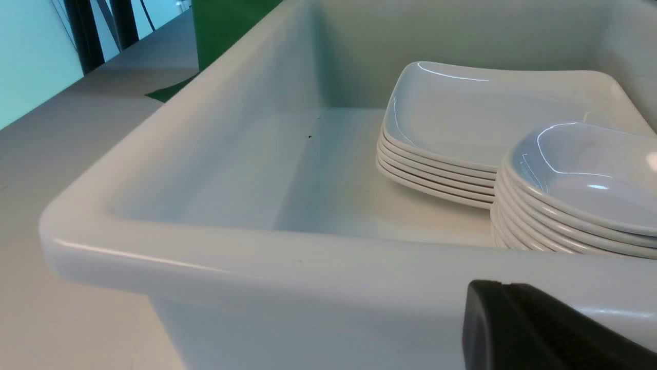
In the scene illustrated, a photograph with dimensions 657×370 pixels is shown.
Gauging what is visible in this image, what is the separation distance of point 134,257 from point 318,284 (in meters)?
0.07

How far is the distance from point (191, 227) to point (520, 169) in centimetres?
19.9

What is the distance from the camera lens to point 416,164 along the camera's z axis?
39.0 cm

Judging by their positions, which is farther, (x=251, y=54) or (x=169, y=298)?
(x=251, y=54)

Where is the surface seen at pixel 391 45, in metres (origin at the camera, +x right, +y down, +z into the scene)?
(0.076, -0.178, 0.570)

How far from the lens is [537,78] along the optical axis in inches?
20.43

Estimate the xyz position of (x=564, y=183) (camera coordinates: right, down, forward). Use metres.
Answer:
(0.142, -0.004, 0.282)

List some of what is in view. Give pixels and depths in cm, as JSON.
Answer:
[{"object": "white tub", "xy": [256, 267], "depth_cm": 14.9}]

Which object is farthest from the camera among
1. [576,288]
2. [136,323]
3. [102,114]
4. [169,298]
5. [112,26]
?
[112,26]

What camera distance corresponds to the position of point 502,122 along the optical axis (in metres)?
0.45

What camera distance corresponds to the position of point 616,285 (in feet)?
0.44

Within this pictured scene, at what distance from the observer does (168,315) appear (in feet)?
0.73

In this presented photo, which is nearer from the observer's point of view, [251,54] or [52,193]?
[251,54]

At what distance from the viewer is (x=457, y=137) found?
429 millimetres

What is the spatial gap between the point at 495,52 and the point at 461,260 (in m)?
0.48

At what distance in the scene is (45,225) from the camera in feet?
0.56

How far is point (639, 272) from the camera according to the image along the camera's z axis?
0.14 metres

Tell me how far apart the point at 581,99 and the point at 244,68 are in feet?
1.15
